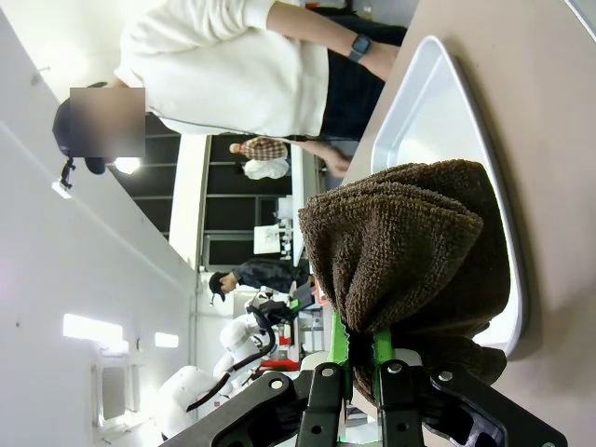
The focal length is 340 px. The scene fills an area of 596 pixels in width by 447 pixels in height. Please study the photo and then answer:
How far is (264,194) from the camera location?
649.3 cm

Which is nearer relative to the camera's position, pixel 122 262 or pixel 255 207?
pixel 122 262

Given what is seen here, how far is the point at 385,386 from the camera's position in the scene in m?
0.09

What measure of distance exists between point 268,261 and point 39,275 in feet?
5.91

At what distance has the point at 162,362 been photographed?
400.2cm

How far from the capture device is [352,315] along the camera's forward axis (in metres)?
0.12

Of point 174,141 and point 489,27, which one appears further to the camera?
point 174,141

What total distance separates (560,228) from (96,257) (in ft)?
10.04

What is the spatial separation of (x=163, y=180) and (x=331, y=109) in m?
5.74

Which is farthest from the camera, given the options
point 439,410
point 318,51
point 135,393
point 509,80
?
point 135,393

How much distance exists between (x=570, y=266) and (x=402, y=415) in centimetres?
19.4

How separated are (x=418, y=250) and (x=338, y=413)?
58 millimetres

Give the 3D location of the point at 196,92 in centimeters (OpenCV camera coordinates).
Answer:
(-23.1, -34.0, 75.0)

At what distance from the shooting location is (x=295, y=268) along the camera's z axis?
8.671ft

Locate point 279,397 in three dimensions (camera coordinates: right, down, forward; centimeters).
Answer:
(-0.4, 4.9, 9.4)

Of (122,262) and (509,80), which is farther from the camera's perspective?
(122,262)

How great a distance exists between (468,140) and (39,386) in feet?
7.84

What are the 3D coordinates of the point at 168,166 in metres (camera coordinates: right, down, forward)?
(-2.338, -1.267, 5.993)

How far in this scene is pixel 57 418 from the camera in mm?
1630

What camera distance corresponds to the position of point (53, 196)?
196.2 cm

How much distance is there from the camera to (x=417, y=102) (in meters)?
0.43

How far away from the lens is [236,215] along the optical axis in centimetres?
638.4

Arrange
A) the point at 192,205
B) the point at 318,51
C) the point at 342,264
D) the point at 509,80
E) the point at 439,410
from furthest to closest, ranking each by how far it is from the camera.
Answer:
1. the point at 192,205
2. the point at 318,51
3. the point at 509,80
4. the point at 342,264
5. the point at 439,410
